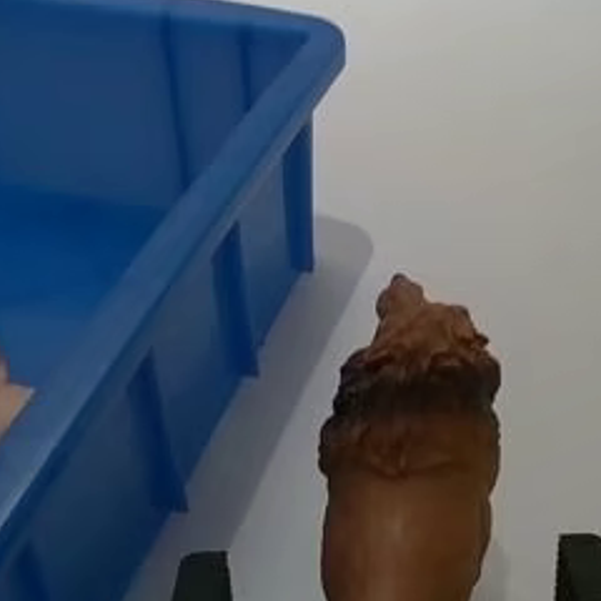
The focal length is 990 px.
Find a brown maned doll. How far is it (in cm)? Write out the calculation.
Position in the image: (411, 426)
Endpoints: (324, 526), (489, 536)
Size in pixels = √((489 - 324)² + (536 - 526)²) = 165 px
True size ≈ 3.0 cm
Depth = focal length × true size / size in pixels = 990 × 3.0 / 165 = 18.0 cm
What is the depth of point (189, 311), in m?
0.214
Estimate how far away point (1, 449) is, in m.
0.160
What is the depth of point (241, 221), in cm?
23.5
